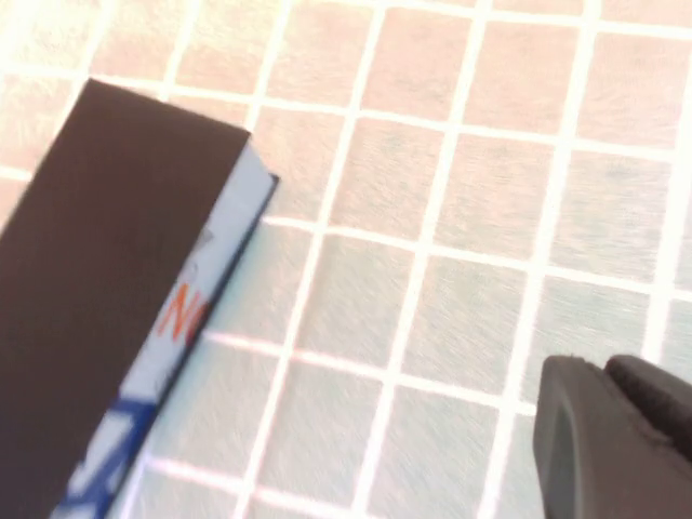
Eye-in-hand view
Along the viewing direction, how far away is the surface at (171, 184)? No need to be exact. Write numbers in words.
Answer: eight inches
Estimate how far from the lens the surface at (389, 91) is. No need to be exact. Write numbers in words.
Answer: ten inches
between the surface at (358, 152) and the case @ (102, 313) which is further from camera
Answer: the surface at (358, 152)
